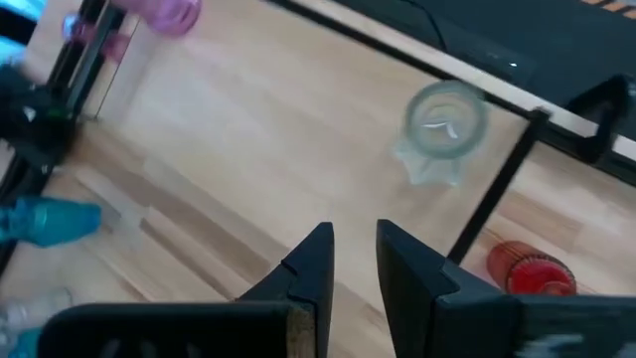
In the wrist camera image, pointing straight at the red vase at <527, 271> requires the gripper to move down.
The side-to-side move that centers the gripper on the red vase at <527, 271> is 7 inches right.
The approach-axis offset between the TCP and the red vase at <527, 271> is 6 inches.
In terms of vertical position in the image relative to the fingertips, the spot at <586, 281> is further down.
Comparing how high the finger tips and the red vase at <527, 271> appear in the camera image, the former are higher.
